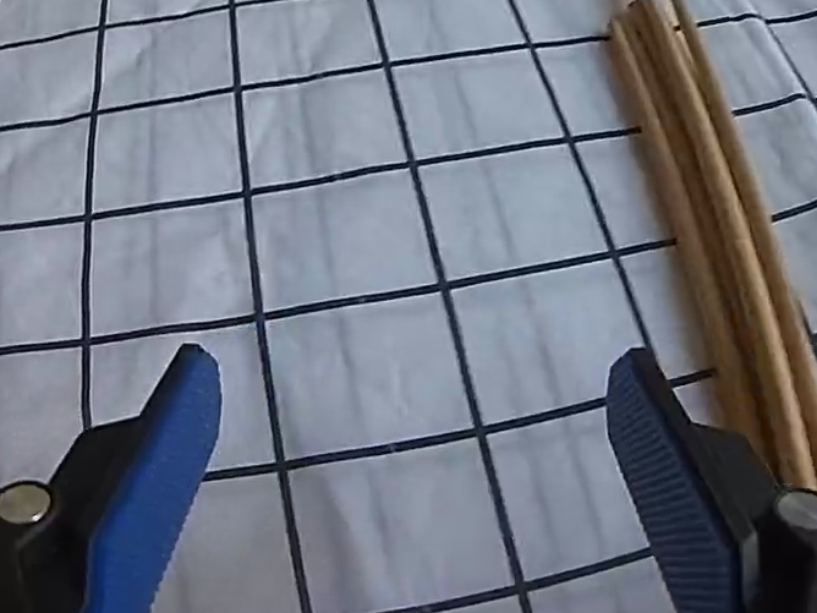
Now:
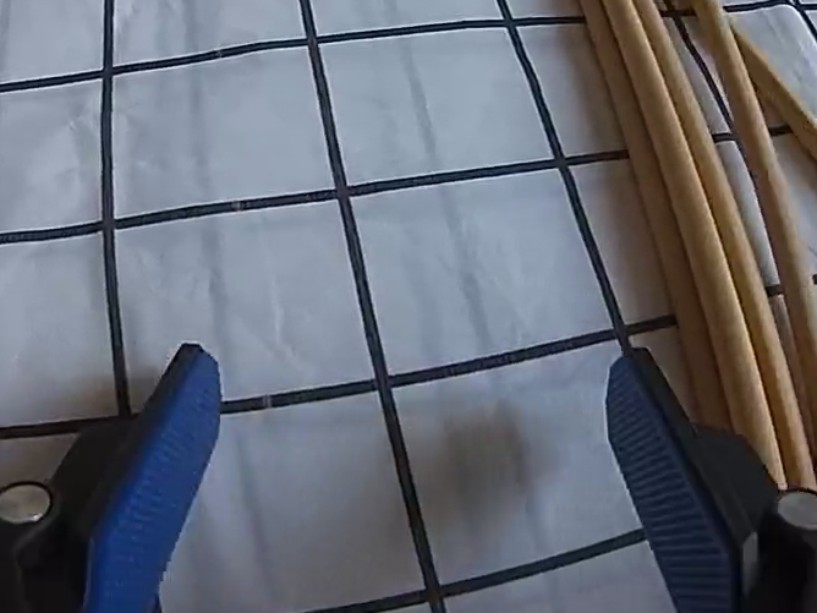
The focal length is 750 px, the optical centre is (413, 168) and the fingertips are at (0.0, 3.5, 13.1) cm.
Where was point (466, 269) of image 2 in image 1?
[542, 342]
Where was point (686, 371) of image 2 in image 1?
[724, 413]
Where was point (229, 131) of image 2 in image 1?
[350, 239]
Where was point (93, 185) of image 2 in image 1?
[244, 285]
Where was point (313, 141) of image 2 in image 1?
[418, 245]
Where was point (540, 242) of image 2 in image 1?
[599, 318]
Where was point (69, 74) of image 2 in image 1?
[214, 194]
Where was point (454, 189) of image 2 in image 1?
[530, 280]
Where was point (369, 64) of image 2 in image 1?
[458, 181]
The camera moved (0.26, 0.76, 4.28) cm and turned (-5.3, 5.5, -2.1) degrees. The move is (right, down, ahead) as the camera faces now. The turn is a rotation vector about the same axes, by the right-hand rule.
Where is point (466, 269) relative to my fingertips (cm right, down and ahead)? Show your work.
Same point in image 1: (542, 342)
Lens distortion: small
Without the rotation = (542, 342) rotated by (5.3, -5.5, 2.1) degrees = (462, 272)
Parallax in x = 462 − 466 = -4 px, too small to triangulate
Depth by eye ≈ 14.2 cm
Right of the camera = (x − centre x) × depth ÷ focal length = (466 − 413) × 14.2 ÷ 750 = 1.0 cm
Down from the camera = (y − centre y) × depth ÷ focal length = (269 − 168) × 14.2 ÷ 750 = 1.9 cm
From the fingertips = (right, down, depth) − fingertips = (1.0, 1.9, 14.2) − (0.0, 3.5, 13.1) = (1.0, -1.6, 1.1) cm
Between the fingers? no
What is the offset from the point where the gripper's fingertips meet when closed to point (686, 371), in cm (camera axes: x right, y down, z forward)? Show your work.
Same point in image 1: (724, 413)
Lens distortion: too large to triangulate
Depth by eye ≈ 13.6 cm
Right of the camera ≈ 5.3 cm
Down from the camera ≈ 4.0 cm
From the fingertips = (right, down, depth) − fingertips = (5.3, 4.0, 13.6) − (0.0, 3.5, 13.1) = (5.3, 0.5, 0.5) cm
Between the fingers? no
